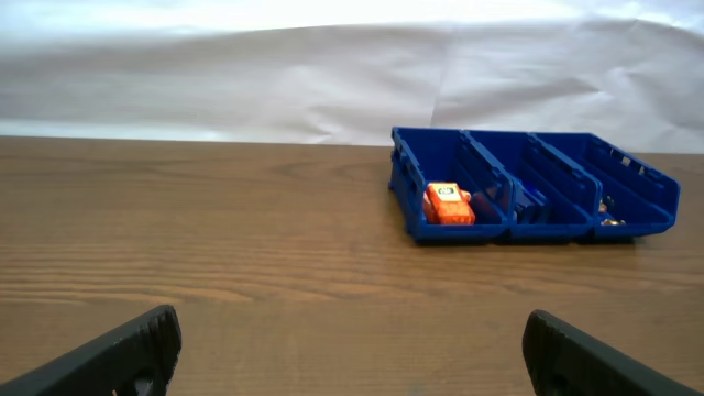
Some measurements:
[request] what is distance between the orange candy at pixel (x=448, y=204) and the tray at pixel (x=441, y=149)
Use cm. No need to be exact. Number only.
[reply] 13
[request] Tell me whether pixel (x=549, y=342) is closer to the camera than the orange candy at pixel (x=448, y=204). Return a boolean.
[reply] True
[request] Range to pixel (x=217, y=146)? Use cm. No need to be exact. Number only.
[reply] 59
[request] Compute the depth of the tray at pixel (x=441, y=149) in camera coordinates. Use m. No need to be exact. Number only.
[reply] 0.50
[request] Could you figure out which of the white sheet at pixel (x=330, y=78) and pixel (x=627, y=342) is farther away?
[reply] white sheet at pixel (x=330, y=78)
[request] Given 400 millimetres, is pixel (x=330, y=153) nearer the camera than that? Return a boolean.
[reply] False
